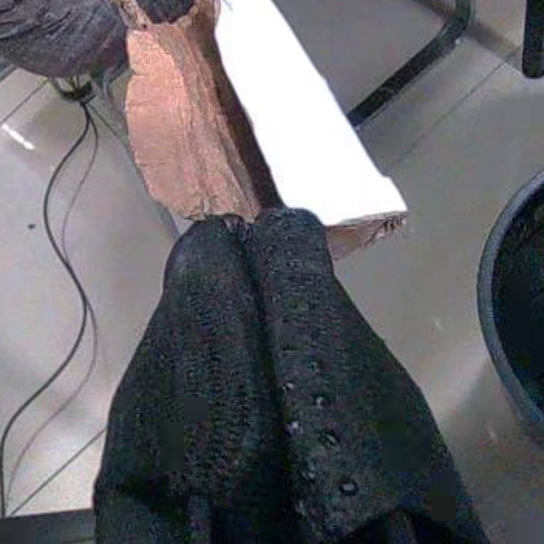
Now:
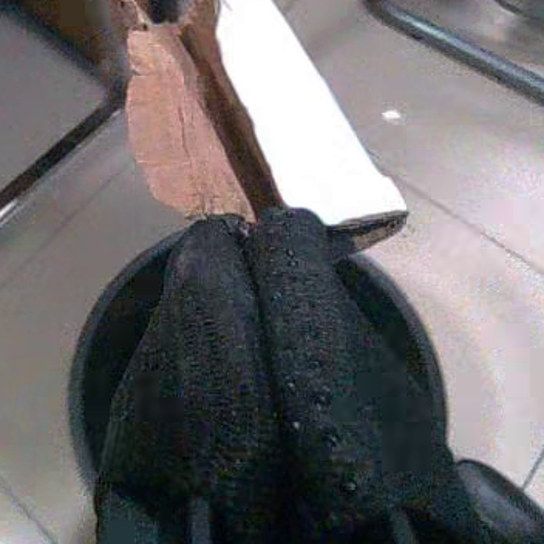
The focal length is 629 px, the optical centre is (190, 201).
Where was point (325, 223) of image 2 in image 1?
on the gripper
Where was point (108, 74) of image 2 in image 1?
[443, 4]
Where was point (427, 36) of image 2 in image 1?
out of view
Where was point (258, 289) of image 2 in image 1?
on the gripper
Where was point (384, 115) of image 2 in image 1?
out of view
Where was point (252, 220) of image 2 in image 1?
moved
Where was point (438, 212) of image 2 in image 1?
out of view
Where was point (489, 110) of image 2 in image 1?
out of view
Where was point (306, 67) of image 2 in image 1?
moved
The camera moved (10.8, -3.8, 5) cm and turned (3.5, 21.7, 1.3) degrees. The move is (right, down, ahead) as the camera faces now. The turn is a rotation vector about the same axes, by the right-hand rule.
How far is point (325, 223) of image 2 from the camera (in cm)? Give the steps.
Match in image 1: it moves with the camera, so can't triangulate
Depth by eye ≈ 9.2 cm
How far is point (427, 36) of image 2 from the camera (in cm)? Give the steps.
Match in image 1: out of view, so can't triangulate
Depth by eye ≈ 83.8 cm
